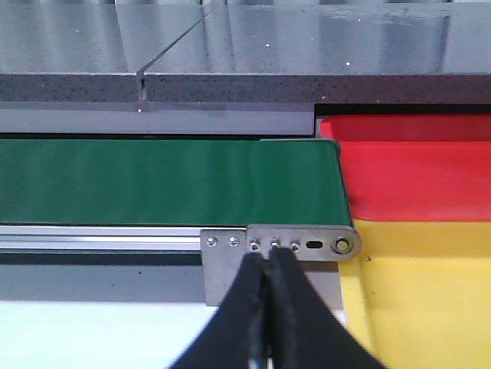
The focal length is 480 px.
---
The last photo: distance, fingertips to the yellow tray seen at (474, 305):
11.7 inches
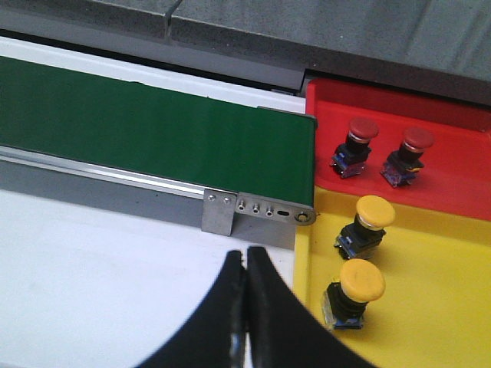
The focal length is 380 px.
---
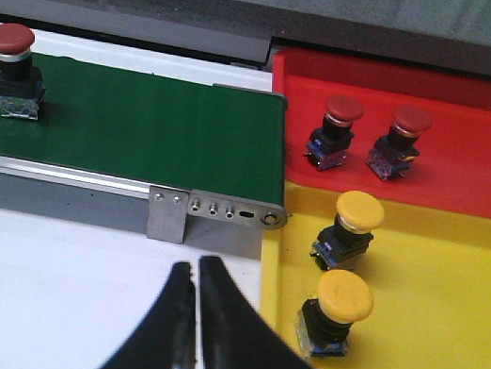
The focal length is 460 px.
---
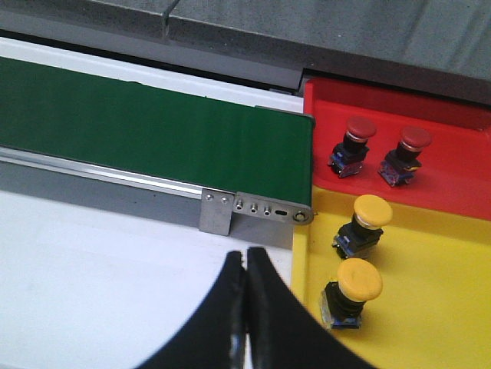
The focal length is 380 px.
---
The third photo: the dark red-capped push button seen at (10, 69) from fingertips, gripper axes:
left: 6.0 inches, up: 0.5 inches and forward: 11.0 inches
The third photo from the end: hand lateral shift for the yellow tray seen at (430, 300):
right: 7.3 inches
